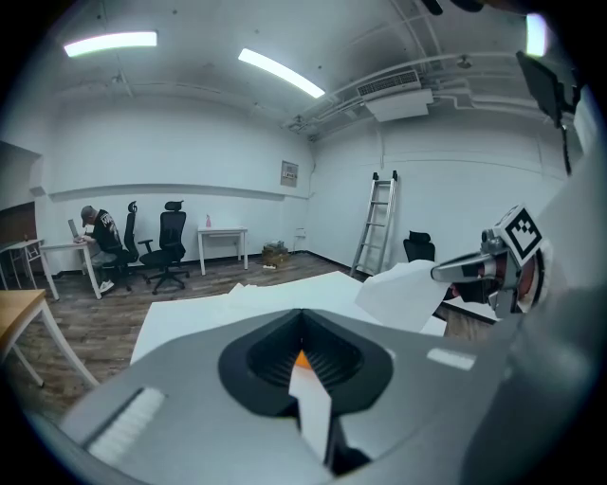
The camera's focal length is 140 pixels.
| shallower of the spot at pixel (237, 155) and the spot at pixel (312, 202) | spot at pixel (237, 155) |
| depth to the spot at pixel (171, 295) (m) | 1.28 |
| the spot at pixel (376, 201) camera distance (m) | 1.94 |
| the spot at pixel (426, 176) distance from viewpoint (m) | 1.45 |
